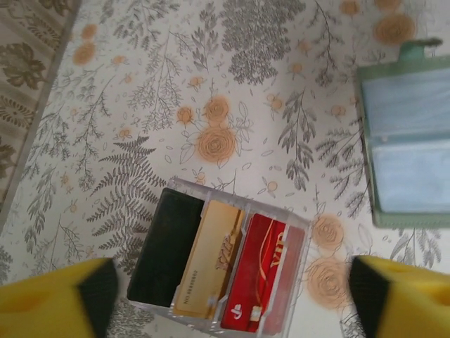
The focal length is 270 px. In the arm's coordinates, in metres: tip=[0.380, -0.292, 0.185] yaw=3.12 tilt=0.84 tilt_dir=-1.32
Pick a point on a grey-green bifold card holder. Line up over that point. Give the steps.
Grey-green bifold card holder: at (403, 93)
Where the gripper would land: (281, 268)
Error right in the image ~ 0.123 m
Error up in the image ~ 0.153 m
Image right, in the arm's axes = (cos(yaw), sin(yaw)) = (cos(3.12), sin(3.12)) = (-1.000, 0.022)
Image up, in the arm's axes = (-sin(yaw), cos(yaw)) = (-0.022, -1.000)
Move = error right * image right + error up * image up = 0.123 * (-1.000, 0.022) + 0.153 * (-0.022, -1.000) = (-0.126, -0.150) m
Target = tip + move = (0.380, -0.292) + (-0.126, -0.150) = (0.254, -0.442) m
Distance to move = sqrt((-0.126)**2 + (-0.150)**2) = 0.196 m
Lined up before the move (within 0.02 m)? 0.196 >= 0.02, so no
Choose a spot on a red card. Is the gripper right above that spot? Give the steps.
Red card: at (247, 288)
Where the gripper would land: (281, 268)
Error right in the image ~ -0.025 m
Error up in the image ~ -0.014 m
Image right, in the arm's axes = (cos(yaw), sin(yaw)) = (cos(3.12), sin(3.12)) = (-1.000, 0.022)
Image up, in the arm's axes = (-sin(yaw), cos(yaw)) = (-0.022, -1.000)
Move = error right * image right + error up * image up = -0.025 * (-1.000, 0.022) + (-0.014) * (-0.022, -1.000) = (0.025, 0.013) m
Target = tip + move = (0.380, -0.292) + (0.025, 0.013) = (0.405, -0.279) m
Distance to move = sqrt(0.025**2 + 0.013**2) = 0.028 m
Lined up (within 0.02 m)? 0.028 >= 0.02, so no
